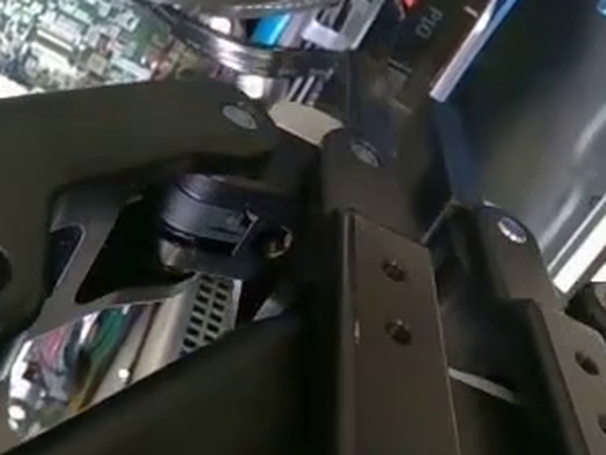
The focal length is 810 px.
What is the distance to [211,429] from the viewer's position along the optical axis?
7.5 centimetres

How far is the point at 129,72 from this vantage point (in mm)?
326

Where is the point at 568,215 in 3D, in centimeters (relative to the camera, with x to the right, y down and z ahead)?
(6.8, -0.3, 20.4)

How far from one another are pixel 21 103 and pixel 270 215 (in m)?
0.035

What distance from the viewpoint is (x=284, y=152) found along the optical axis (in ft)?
0.385

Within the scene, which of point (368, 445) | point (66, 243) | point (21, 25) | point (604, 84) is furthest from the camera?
point (21, 25)

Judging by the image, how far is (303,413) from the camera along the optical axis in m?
0.081

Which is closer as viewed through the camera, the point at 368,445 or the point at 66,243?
the point at 368,445

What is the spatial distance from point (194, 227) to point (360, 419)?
0.143 ft

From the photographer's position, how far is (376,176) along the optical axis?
0.120 metres

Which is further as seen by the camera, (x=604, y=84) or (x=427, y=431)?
(x=604, y=84)

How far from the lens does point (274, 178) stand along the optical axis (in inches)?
4.38

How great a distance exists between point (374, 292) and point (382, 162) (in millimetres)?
39

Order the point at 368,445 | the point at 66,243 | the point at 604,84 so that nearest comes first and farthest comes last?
the point at 368,445, the point at 66,243, the point at 604,84

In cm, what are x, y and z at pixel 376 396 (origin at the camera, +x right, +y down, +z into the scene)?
(0.7, 1.5, 7.6)

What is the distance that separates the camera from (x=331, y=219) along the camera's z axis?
0.104 meters

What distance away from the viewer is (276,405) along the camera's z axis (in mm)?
81

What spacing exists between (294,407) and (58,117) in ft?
0.141

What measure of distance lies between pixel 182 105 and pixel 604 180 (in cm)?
12.3

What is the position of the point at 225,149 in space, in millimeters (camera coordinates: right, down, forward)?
(-10, -10, 105)

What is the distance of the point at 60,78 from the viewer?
328 mm

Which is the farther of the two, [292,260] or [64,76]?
[64,76]

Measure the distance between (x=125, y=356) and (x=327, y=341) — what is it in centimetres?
25.2
